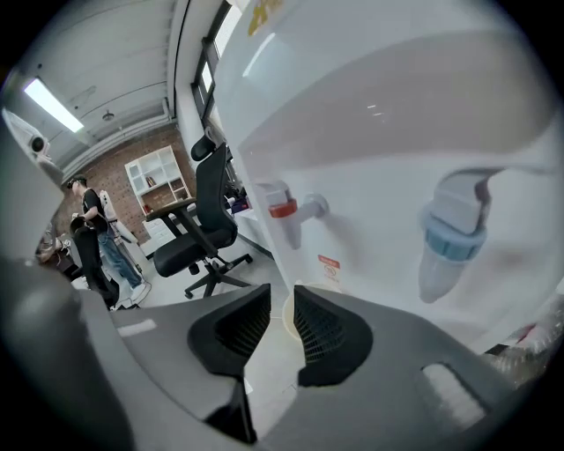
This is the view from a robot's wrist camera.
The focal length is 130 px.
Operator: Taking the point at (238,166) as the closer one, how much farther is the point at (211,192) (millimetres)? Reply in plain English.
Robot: The point at (211,192) is farther by 669 millimeters.
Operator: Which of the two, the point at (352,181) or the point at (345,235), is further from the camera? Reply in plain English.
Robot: The point at (345,235), I'd say.
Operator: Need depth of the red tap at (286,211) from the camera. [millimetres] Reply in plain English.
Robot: 104 millimeters.
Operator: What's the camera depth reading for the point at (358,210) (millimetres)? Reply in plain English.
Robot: About 98 millimeters.
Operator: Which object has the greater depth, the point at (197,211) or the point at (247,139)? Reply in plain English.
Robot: The point at (197,211) is deeper.
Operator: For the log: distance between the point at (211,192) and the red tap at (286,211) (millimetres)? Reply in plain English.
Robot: About 891 millimeters.
